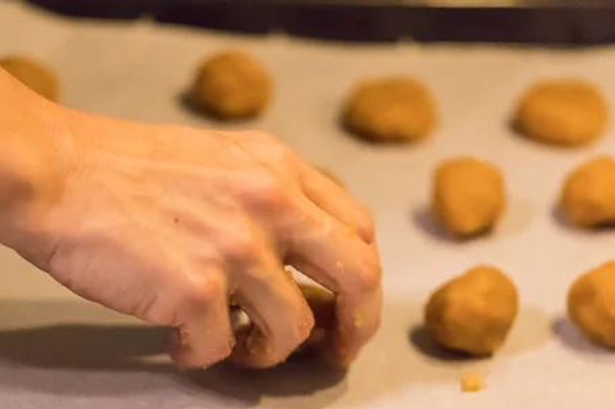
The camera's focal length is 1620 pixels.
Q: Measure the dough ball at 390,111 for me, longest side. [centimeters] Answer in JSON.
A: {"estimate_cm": 3.9}
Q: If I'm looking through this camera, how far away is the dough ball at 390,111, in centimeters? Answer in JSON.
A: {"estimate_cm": 67.6}
